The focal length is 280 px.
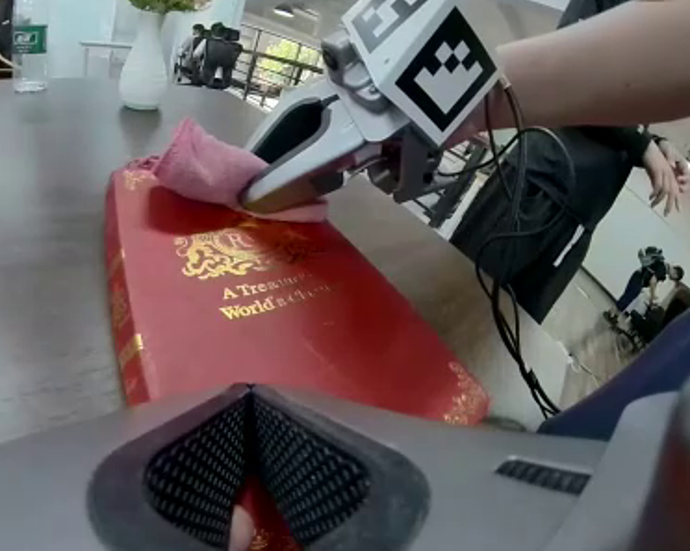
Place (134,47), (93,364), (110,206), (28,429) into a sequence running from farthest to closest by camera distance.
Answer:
(134,47) → (110,206) → (93,364) → (28,429)

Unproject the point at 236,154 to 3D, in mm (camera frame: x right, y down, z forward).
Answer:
(-74, -87, 176)

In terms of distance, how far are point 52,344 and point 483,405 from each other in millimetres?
253

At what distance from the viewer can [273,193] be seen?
18.5 centimetres

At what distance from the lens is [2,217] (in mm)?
118

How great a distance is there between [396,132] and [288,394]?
0.477 feet

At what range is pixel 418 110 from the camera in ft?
0.473

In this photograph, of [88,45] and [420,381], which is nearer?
[420,381]

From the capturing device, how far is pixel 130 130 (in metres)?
0.328

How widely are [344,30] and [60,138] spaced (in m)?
0.405

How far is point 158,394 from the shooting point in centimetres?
8.8

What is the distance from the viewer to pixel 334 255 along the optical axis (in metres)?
0.214

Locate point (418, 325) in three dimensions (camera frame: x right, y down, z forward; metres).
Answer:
(0.049, 0.033, 0.194)

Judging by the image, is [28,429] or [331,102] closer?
[28,429]

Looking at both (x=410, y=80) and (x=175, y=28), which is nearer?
(x=410, y=80)

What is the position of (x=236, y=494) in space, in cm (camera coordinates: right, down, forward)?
(-3.6, 8.9, 9.2)

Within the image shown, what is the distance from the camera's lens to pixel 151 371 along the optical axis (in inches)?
3.64

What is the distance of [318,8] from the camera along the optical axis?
3.993 m

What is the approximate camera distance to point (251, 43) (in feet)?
13.186

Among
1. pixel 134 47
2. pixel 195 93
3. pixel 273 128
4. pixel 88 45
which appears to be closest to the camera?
pixel 273 128

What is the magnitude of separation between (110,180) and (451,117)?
24.8cm

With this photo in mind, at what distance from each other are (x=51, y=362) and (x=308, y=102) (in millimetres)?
247
